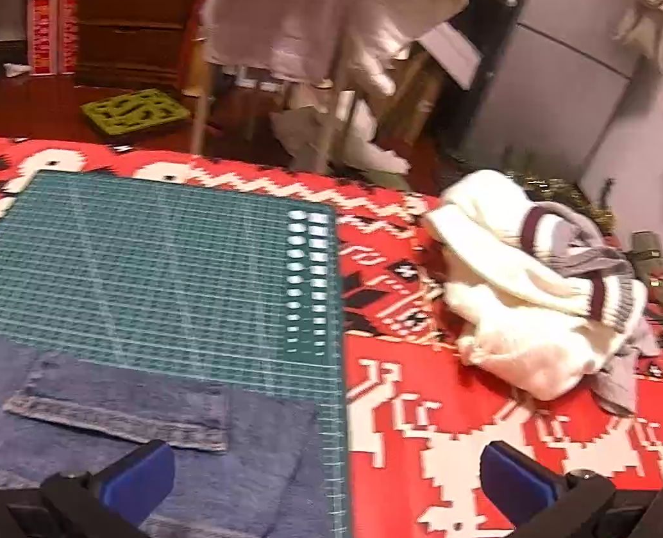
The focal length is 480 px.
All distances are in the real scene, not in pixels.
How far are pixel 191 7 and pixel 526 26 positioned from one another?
1165 millimetres

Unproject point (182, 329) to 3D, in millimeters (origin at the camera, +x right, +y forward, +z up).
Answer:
(-99, 305, -39)

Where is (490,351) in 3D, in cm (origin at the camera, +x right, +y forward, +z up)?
(11.0, 31.2, -5.5)

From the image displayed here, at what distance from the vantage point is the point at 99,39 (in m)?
1.585

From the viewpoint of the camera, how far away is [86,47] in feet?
5.261

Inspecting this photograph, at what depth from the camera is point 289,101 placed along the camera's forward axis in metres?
1.750

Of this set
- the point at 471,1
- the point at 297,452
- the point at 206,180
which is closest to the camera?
the point at 297,452

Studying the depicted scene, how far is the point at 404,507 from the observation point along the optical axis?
246 millimetres

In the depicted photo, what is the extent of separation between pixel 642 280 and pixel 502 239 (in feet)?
3.805

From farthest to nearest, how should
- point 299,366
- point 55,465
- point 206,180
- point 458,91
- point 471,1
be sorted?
point 458,91 > point 471,1 > point 206,180 > point 299,366 > point 55,465

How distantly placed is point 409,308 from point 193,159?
0.268 metres

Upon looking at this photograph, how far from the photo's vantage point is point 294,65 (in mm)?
971

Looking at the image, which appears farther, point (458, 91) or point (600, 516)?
point (458, 91)

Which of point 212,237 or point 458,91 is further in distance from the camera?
point 458,91

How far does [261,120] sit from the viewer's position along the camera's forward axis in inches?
65.48

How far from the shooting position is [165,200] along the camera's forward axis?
1.330 ft

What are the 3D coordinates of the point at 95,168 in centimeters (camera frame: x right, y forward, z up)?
(-23.3, 42.7, 10.6)

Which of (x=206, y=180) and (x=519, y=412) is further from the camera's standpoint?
(x=206, y=180)

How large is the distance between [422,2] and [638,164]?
1088 mm

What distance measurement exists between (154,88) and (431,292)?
166.1 centimetres

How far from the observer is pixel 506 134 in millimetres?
1627

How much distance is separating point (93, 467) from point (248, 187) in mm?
312

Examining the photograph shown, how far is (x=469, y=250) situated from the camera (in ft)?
1.184
